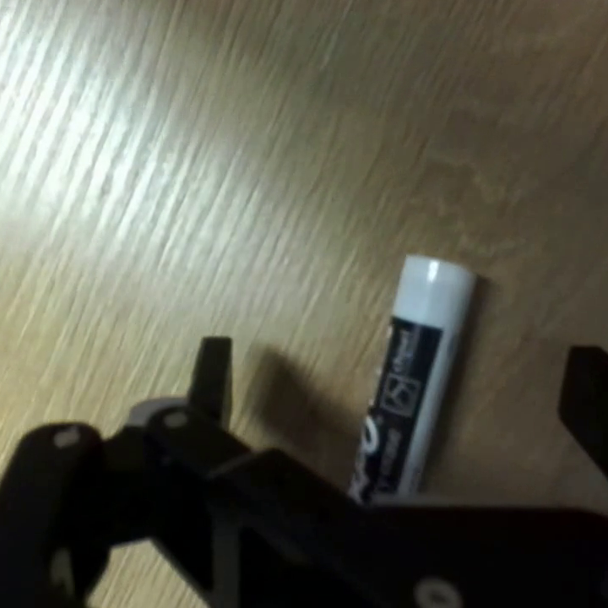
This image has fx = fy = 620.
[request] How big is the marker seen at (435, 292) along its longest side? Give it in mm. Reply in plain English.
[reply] From one end to the other, the marker seen at (435, 292) is roughly 67 millimetres.
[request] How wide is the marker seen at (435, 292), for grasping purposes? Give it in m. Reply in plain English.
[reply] A grasp on the marker seen at (435, 292) requires a jaw opening of about 0.018 metres.
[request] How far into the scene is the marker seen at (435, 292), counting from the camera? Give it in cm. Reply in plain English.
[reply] The marker seen at (435, 292) lies at roughly 16.7 centimetres from the camera.
